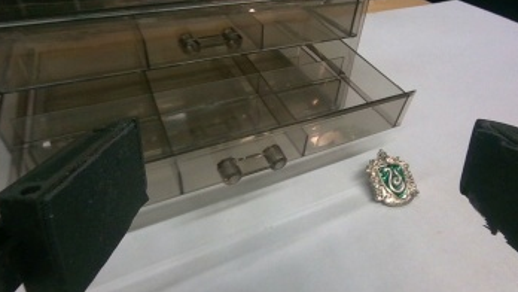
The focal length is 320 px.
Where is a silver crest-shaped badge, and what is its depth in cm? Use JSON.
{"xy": [392, 181], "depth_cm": 21.6}
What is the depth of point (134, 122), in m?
0.08
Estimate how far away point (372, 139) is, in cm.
26.4
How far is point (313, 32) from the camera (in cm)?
22.4
